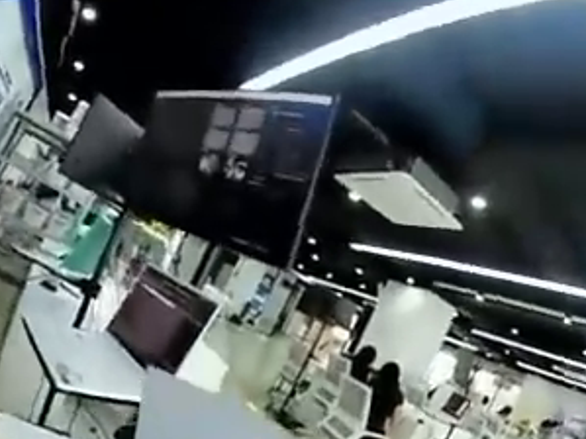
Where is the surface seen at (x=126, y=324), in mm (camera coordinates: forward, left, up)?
(981, 431, -265)

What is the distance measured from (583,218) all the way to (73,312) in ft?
12.135

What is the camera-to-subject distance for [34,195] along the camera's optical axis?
14.224 ft

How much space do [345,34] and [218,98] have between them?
1389mm

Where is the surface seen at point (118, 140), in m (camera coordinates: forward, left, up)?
(1.608, 0.727, 0.347)

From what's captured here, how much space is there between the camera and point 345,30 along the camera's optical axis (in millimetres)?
2076

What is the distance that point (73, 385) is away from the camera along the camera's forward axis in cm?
63.8

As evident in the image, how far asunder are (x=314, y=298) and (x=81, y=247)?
13.150 feet

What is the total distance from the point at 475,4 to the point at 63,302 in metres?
2.246

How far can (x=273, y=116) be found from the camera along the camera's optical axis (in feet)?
2.802

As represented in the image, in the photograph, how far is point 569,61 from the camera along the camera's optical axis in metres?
1.810

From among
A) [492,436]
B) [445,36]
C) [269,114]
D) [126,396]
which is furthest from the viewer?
[492,436]

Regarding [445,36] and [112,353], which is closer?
[112,353]

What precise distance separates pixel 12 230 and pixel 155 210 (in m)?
4.212

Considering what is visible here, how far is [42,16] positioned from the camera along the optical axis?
9.770ft

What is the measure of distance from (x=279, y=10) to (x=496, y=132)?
175.9 cm

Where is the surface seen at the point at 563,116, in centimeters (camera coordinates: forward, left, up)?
(217.5, -171.8, 70.2)

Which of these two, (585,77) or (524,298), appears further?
(524,298)

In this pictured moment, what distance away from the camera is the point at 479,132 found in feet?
9.213

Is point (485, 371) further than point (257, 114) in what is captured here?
Yes

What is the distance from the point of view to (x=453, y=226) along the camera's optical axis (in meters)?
3.535

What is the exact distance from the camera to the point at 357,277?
235.93 inches

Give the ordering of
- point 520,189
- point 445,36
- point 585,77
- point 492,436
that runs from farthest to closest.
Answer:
point 492,436, point 520,189, point 445,36, point 585,77
